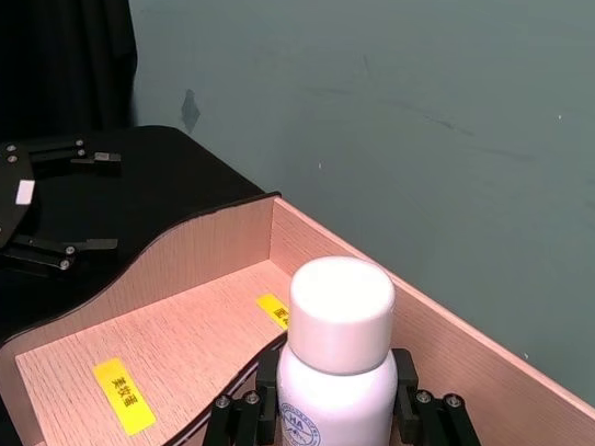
### When you look at this photo, can you tell me which of the two, pixel (112, 67) or pixel (350, 107), is positioned farther away from the camera that took it?
a) pixel (350, 107)
b) pixel (112, 67)
b) pixel (112, 67)

### When you look at this photo, can you tell me which of the two, pixel (126, 329) or pixel (493, 50), is positioned farther away from the camera that took it?
a) pixel (126, 329)
b) pixel (493, 50)
b) pixel (493, 50)

### When you look at this photo, can you tell me which of the two, pixel (330, 73) or pixel (443, 71), is positioned farther away from the camera that took it?
a) pixel (443, 71)
b) pixel (330, 73)
b) pixel (330, 73)

